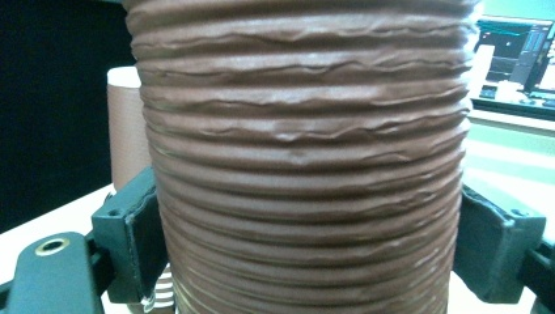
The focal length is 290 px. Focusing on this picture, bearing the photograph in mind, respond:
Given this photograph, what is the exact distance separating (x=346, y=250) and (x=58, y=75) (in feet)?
4.083

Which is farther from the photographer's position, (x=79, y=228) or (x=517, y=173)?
(x=517, y=173)

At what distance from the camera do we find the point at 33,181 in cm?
98.9

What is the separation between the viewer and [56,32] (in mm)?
942

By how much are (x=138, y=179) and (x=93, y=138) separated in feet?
4.235

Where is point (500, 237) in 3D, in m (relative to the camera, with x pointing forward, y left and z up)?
(0.065, -0.052, -0.019)

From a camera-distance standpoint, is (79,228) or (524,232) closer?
(524,232)

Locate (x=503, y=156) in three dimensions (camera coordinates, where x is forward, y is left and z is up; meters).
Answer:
(1.332, -1.069, 0.002)

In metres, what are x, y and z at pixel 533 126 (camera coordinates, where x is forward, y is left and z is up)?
(1.258, -1.142, 0.136)

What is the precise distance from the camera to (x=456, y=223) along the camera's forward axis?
0.212ft

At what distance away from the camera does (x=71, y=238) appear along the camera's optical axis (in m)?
0.063

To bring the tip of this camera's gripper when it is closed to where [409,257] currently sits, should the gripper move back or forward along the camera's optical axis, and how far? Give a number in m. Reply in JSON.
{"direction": "back", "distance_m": 0.057}

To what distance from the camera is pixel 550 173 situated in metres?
1.272

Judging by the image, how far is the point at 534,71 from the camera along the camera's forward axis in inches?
60.53

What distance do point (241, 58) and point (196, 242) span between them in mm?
36

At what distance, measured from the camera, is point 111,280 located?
6.7cm

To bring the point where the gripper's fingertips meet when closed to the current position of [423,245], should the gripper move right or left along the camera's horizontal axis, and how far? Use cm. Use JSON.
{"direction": "right", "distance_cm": 2.1}

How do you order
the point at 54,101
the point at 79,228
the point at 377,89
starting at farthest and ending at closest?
the point at 54,101
the point at 79,228
the point at 377,89

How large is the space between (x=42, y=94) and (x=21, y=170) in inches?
10.43

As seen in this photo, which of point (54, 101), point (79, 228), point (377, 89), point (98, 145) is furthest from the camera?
point (98, 145)

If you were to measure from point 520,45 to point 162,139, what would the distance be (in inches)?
81.82

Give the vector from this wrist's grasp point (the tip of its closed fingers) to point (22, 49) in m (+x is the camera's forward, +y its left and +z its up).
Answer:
(0.760, 0.792, 0.339)

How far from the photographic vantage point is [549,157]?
1262mm

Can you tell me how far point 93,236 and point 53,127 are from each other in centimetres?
121.4

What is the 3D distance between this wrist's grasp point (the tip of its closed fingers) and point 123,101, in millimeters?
178

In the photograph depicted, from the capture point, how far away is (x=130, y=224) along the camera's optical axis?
64 mm

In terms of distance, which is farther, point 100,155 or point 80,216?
point 100,155
